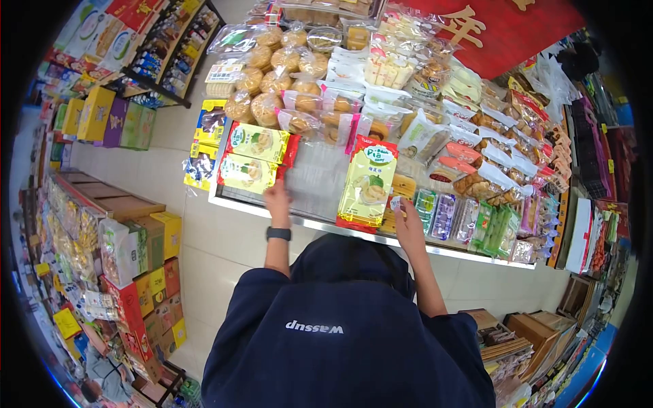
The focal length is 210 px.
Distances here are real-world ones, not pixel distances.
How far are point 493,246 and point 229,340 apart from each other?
2.821ft

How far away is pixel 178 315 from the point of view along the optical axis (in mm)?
1435

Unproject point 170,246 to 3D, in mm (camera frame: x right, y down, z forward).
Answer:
(-1260, 311, 1352)

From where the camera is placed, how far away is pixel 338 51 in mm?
520

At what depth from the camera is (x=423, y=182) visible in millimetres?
709

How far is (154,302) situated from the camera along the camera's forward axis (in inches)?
43.55

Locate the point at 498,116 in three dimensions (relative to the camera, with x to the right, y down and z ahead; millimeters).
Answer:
(598, -319, 471)

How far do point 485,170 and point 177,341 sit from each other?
2466mm

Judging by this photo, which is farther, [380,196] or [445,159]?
[445,159]

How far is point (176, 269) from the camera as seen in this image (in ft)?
4.80

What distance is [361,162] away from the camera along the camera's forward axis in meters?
0.50

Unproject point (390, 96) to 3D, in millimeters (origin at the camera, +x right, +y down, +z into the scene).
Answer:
(191, -320, 510)

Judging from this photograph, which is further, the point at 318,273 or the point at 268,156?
the point at 268,156

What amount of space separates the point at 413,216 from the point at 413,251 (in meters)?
0.09

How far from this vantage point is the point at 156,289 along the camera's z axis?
3.786 ft

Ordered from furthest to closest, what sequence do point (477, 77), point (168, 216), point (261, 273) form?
point (168, 216)
point (477, 77)
point (261, 273)

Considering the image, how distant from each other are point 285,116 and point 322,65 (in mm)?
219

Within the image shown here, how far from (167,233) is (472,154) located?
1919 mm

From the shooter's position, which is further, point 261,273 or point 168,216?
point 168,216

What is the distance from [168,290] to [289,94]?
1812 mm

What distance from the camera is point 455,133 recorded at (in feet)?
1.71

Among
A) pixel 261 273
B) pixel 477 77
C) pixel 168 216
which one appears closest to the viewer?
pixel 261 273

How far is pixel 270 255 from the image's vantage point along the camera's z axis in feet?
1.49
